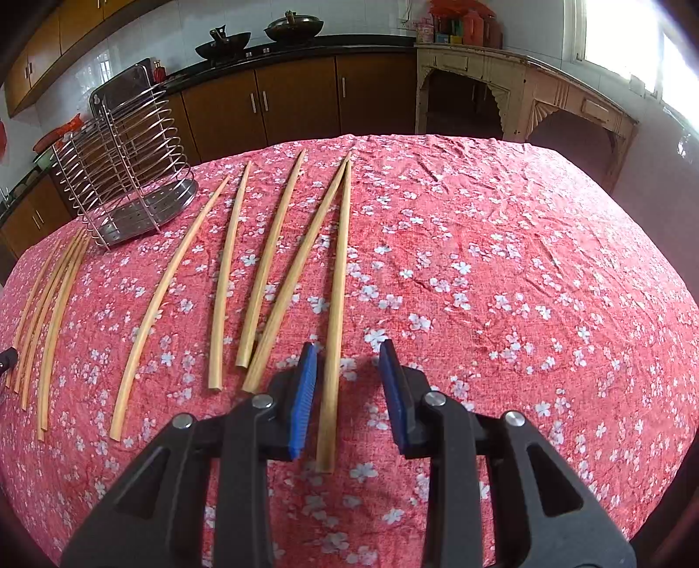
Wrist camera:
**please estimate depth for the spot at pixel (525, 373)
I need it in cm.**
11.3 centimeters

**Between the spot at pixel (471, 284) and the spot at pixel (439, 237), which is nearer the lens?**
the spot at pixel (471, 284)

**How far away from the viewer does the spot at pixel (187, 329) sit in cm?**
13.8 centimeters

